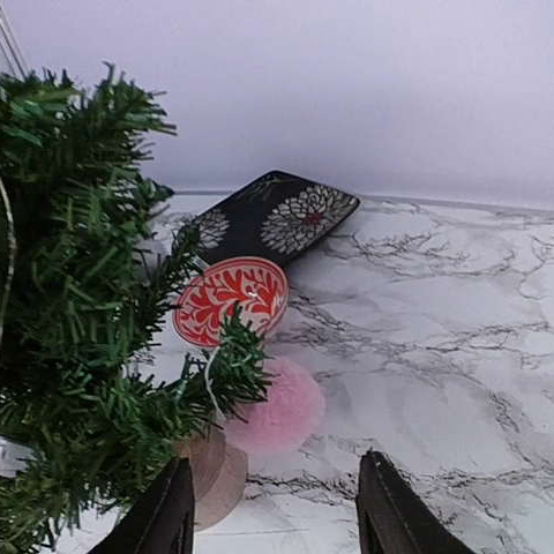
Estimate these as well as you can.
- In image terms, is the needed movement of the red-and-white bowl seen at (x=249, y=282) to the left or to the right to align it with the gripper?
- Right.
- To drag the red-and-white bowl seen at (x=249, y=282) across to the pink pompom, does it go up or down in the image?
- Down.
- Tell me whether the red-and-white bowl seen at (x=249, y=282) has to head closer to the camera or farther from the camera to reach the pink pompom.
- Closer.
